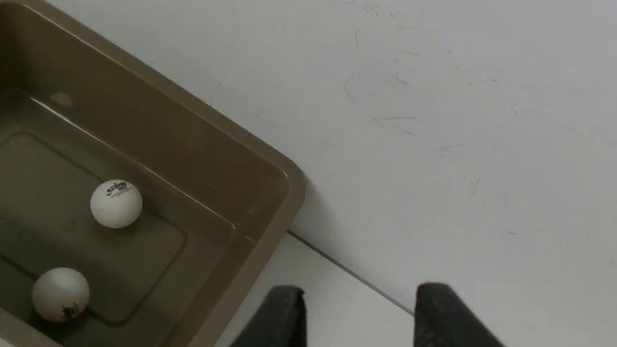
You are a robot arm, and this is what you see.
**Question:** Checking: how far is the point at <484, 36> from my camera right now? Answer in a sentence.
**Answer:** Its depth is about 36.7cm.

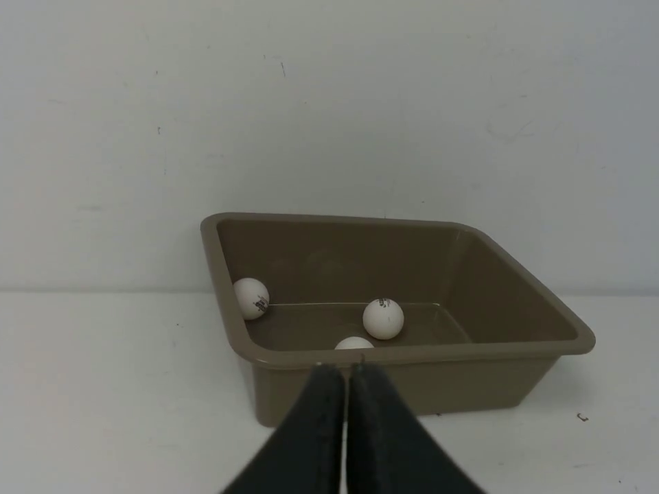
**Question:** Checking: how far is the point at <365, 43> from my camera right now? Answer in a sentence.
**Answer:** Its depth is about 54.0cm.

